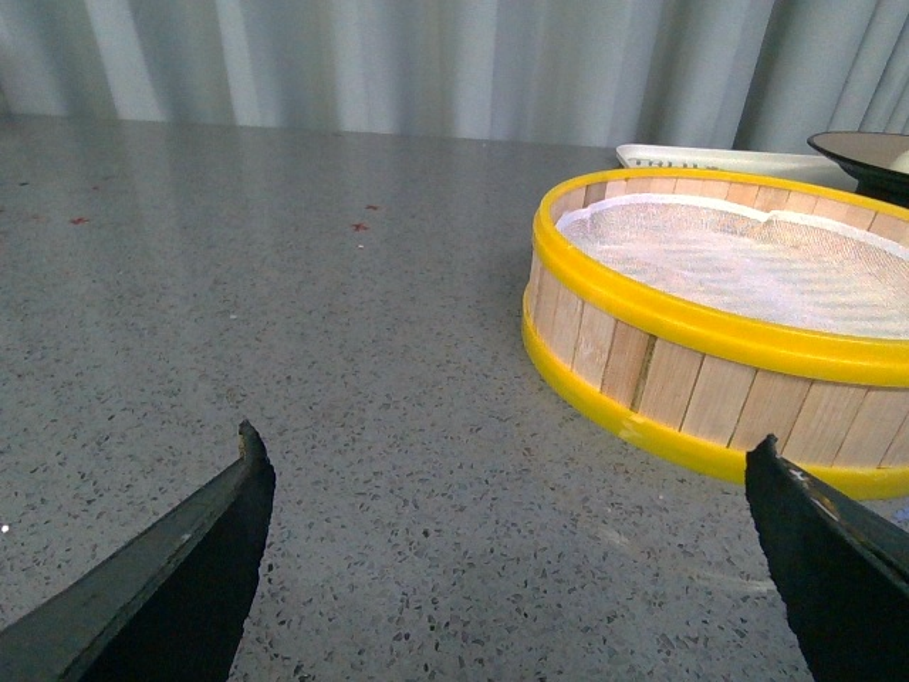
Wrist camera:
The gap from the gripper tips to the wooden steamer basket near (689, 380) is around 13.2 cm.
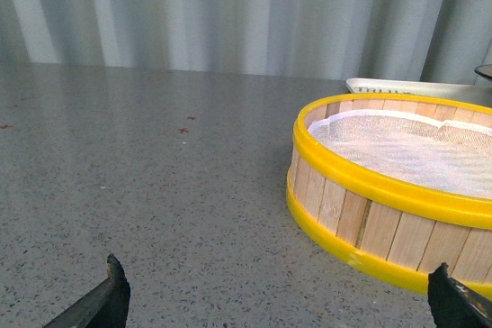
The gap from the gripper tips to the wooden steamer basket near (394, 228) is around 13.2 cm.
